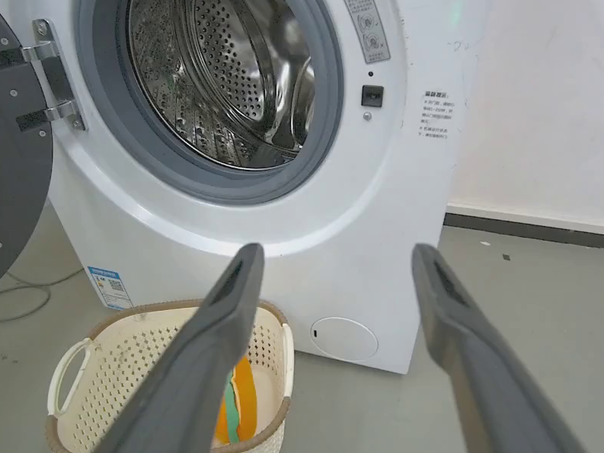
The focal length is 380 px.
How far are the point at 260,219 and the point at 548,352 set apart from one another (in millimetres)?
595

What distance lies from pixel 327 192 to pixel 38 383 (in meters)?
0.633

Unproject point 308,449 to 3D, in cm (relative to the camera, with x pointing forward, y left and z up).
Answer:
(55.8, -1.0, -34.0)

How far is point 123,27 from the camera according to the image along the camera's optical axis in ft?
1.645

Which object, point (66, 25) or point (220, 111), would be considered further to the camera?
point (220, 111)

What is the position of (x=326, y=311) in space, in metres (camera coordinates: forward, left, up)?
(0.581, -0.038, -0.132)

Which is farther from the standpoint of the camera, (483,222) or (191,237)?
(483,222)

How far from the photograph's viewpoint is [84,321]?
2.623ft

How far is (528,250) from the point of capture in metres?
0.918

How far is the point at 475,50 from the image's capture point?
0.325 meters

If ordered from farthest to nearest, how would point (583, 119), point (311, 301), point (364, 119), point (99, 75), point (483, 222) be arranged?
point (483, 222) → point (583, 119) → point (311, 301) → point (99, 75) → point (364, 119)

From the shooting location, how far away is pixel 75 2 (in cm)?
44.5

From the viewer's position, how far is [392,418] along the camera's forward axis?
0.589m

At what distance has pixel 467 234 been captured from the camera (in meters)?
0.985

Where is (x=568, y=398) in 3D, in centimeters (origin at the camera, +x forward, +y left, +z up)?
(59.0, -45.5, -29.5)

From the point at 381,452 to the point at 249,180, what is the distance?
44.8 centimetres

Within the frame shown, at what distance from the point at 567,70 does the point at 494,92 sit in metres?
0.143

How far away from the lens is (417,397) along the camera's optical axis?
615 millimetres

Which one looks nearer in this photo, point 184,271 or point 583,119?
point 184,271

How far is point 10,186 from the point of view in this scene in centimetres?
48.5

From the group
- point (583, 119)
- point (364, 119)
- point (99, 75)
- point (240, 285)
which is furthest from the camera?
point (583, 119)

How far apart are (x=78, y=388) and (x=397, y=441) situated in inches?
18.31

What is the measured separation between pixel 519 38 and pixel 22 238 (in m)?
0.922
